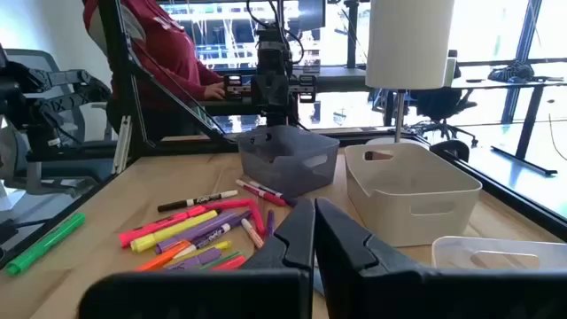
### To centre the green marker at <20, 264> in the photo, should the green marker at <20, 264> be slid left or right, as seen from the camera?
Right

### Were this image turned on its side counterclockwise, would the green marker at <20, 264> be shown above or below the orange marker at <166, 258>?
Below

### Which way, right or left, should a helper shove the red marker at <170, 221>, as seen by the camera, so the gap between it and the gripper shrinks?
Right

